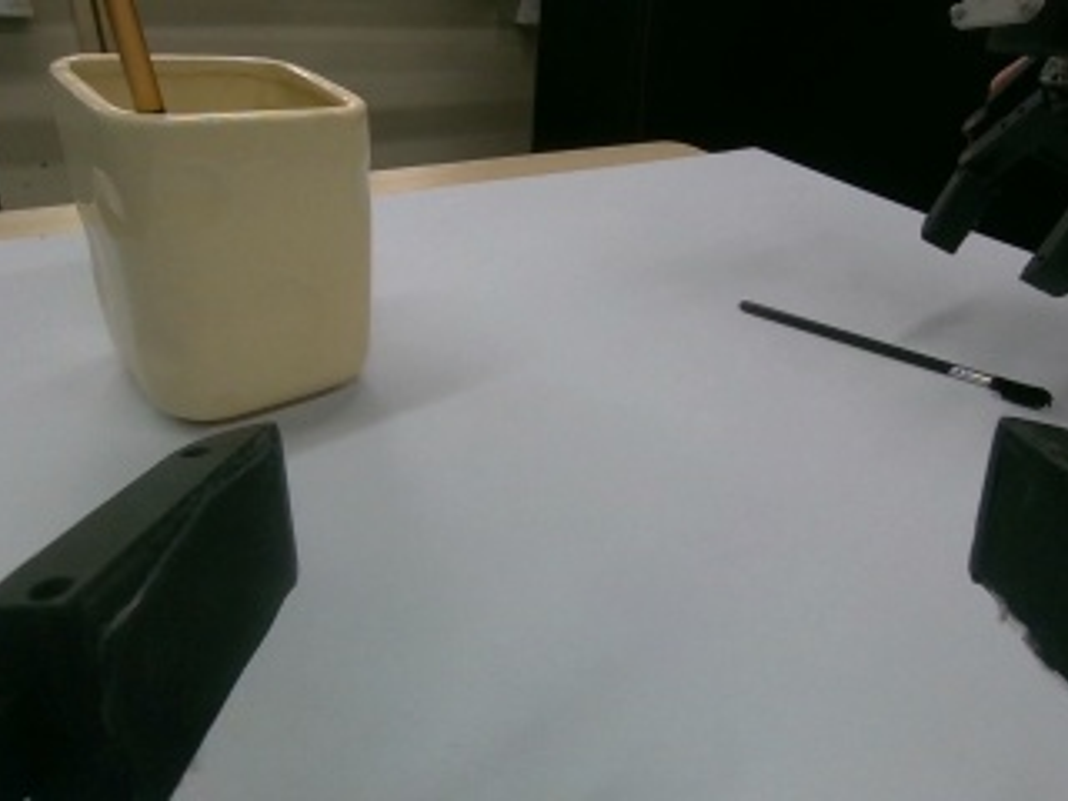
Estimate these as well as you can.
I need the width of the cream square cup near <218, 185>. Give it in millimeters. I'd say 91mm.
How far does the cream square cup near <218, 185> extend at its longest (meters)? I make the cream square cup near <218, 185> about 0.135m.
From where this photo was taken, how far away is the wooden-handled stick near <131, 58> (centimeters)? Approximately 19.0cm.
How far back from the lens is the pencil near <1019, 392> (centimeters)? Maybe 36.5cm.
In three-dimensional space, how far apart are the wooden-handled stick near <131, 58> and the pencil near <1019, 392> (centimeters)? Around 39.7cm, point to point.
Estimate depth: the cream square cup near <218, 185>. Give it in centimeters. The depth is 21.4cm.
